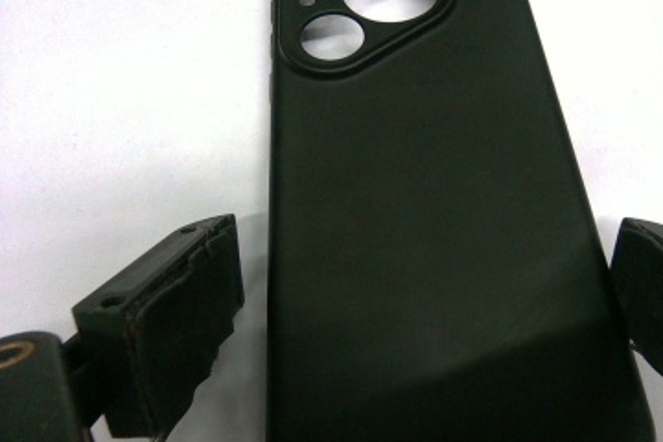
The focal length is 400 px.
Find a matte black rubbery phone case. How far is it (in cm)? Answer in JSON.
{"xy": [448, 337], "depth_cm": 8.1}
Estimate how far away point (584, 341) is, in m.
0.08
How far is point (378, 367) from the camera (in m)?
0.08
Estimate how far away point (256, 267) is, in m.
0.09
